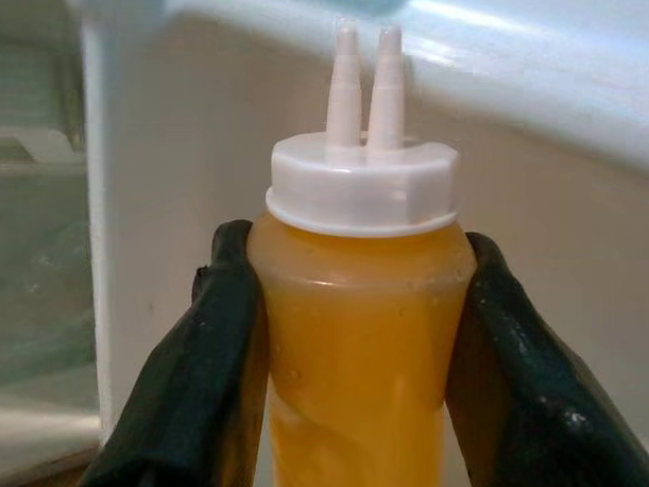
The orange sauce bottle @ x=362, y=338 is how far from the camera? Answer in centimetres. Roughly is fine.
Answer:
The orange sauce bottle @ x=362, y=338 sits about 7 cm away.
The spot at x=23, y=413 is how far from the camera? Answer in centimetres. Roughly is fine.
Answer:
The spot at x=23, y=413 sits about 35 cm away.
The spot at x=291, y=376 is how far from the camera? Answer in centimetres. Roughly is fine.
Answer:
The spot at x=291, y=376 sits about 8 cm away.
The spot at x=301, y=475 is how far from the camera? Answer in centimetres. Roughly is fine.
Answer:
The spot at x=301, y=475 sits about 9 cm away.
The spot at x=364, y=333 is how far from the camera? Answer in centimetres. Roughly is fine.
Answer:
The spot at x=364, y=333 sits about 7 cm away.
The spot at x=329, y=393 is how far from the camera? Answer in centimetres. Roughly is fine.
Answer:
The spot at x=329, y=393 sits about 8 cm away.
